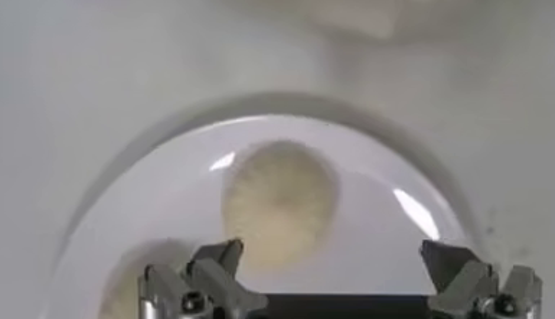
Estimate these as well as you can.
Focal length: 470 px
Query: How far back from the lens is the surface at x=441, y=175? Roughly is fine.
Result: approximately 35 centimeters
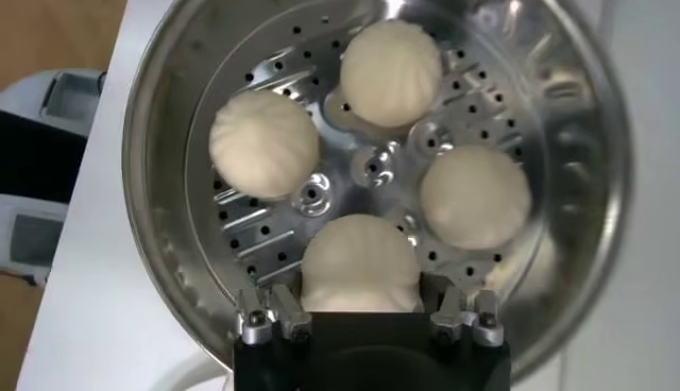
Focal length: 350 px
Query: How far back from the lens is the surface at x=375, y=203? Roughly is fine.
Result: approximately 26 centimeters
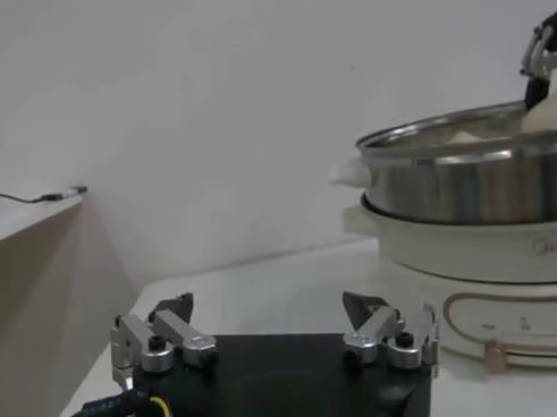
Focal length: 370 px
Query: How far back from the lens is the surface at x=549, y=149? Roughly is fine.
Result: approximately 29 centimeters
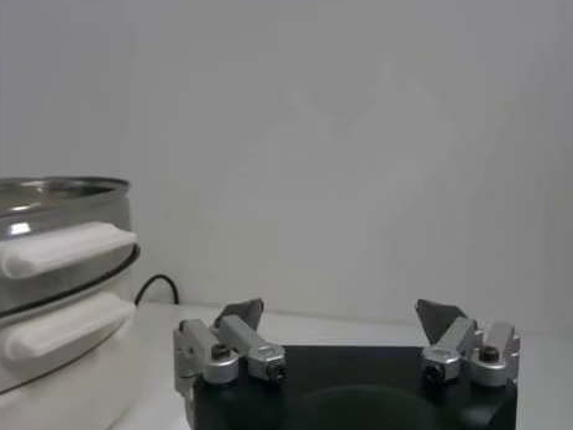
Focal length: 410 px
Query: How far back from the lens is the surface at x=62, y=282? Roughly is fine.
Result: approximately 32 centimeters
